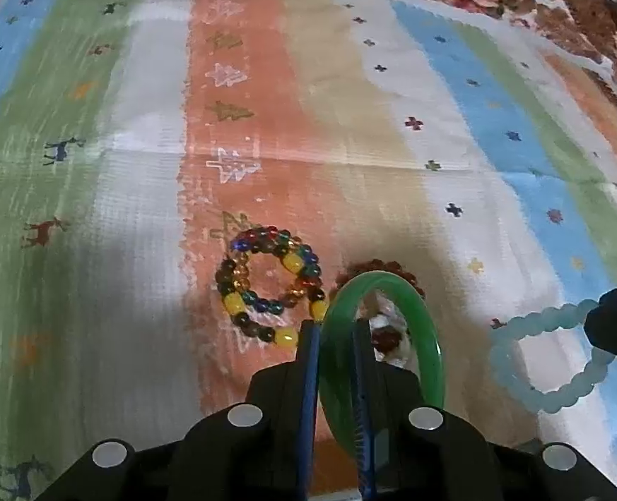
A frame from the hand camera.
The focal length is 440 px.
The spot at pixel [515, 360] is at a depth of 29.9 centimeters.
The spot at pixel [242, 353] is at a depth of 25.6 centimeters.
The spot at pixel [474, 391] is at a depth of 27.7 centimeters.
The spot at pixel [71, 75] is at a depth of 35.7 centimeters.
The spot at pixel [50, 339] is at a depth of 22.4 centimeters.
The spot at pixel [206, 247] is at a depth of 29.3 centimeters.
